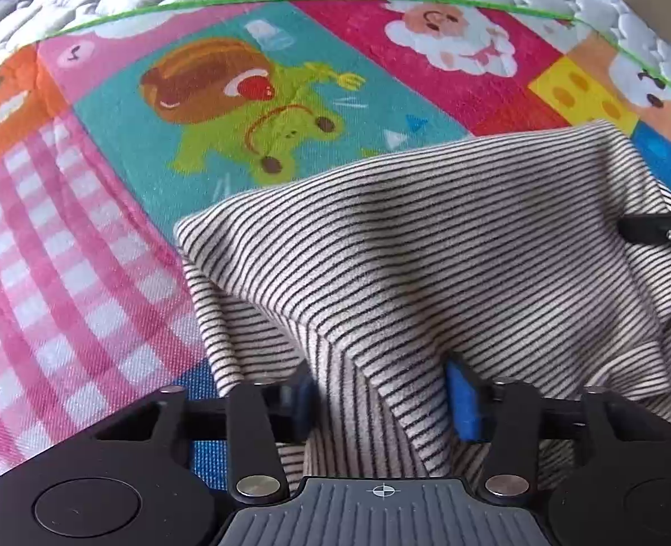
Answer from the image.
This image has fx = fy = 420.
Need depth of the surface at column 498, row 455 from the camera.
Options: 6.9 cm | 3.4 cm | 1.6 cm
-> 6.9 cm
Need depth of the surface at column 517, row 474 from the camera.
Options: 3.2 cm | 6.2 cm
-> 6.2 cm
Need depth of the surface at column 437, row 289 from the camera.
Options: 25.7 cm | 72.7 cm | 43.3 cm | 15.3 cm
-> 15.3 cm
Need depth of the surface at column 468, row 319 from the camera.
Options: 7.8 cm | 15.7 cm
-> 15.7 cm
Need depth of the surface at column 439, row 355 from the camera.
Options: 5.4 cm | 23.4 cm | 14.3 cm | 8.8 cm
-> 14.3 cm
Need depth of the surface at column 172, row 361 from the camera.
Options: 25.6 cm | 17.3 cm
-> 17.3 cm
